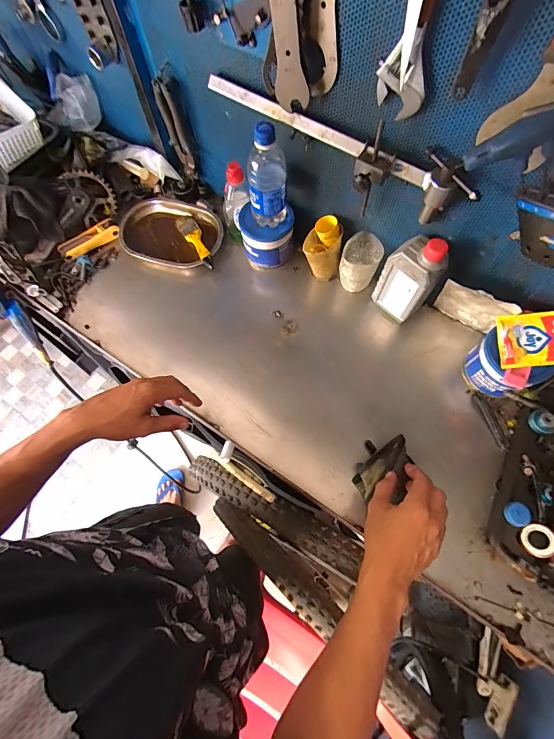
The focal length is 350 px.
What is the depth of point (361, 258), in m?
0.620
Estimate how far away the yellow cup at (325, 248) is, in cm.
67.1
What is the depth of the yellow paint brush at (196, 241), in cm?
72.2
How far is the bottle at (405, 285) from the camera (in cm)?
59.5
